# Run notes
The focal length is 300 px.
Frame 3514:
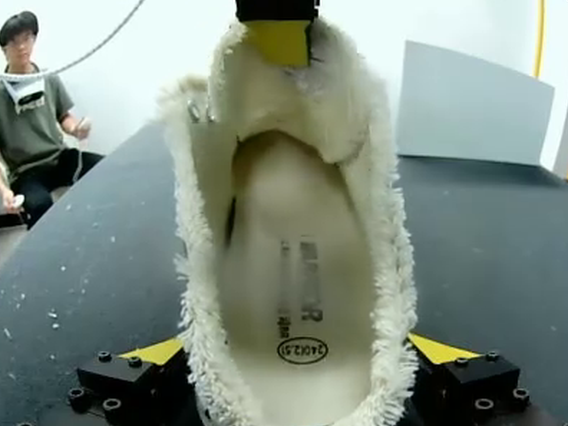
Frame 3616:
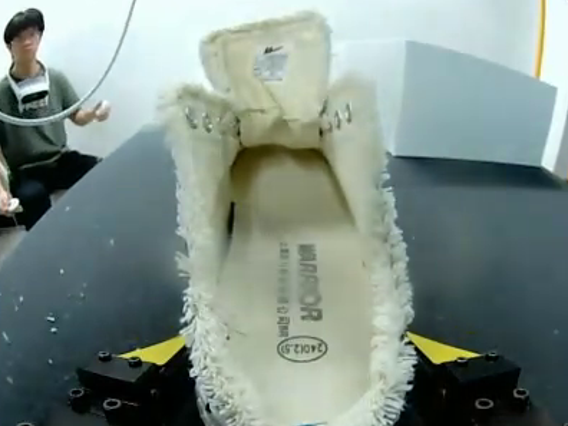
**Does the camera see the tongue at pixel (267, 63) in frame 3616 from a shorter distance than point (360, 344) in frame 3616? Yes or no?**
no

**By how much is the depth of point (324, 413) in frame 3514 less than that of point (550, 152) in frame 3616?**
1369 millimetres

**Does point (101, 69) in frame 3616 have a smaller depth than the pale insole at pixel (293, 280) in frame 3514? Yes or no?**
no

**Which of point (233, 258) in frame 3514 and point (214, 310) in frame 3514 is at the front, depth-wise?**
point (214, 310) in frame 3514

